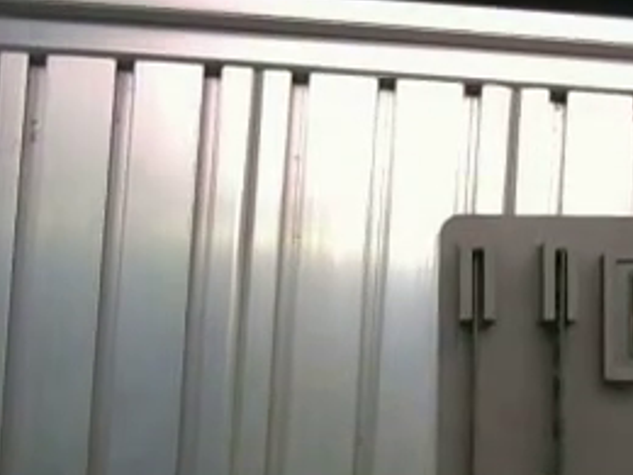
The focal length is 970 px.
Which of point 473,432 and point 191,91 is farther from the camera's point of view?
point 191,91

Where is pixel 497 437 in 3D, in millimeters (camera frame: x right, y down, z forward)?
(80, 89, 420)

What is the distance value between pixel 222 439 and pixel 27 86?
7.28 inches

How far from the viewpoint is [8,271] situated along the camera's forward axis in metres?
0.47

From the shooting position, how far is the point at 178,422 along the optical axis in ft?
1.47

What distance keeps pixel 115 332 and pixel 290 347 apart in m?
0.08

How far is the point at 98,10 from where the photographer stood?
1.589ft

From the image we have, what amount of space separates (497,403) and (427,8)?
18.6 cm

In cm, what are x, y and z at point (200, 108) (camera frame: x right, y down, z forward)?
(-5.1, -5.8, 46.9)

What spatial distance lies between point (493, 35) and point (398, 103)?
5.5 centimetres

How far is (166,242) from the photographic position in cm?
46.2

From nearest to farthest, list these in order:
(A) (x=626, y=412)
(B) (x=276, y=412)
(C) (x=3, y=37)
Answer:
(A) (x=626, y=412)
(B) (x=276, y=412)
(C) (x=3, y=37)

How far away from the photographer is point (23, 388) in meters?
0.46

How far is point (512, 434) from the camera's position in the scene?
0.42 metres

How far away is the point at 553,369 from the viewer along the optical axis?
419mm

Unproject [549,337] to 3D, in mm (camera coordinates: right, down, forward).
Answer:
(104, 44, 423)

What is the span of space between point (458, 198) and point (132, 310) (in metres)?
0.16

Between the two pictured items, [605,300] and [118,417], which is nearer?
[605,300]

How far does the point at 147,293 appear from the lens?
459 millimetres

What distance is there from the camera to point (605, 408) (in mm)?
415

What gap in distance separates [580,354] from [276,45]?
0.656ft

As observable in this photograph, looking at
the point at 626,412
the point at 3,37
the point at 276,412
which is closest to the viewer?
the point at 626,412

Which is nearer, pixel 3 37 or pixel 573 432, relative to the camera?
pixel 573 432
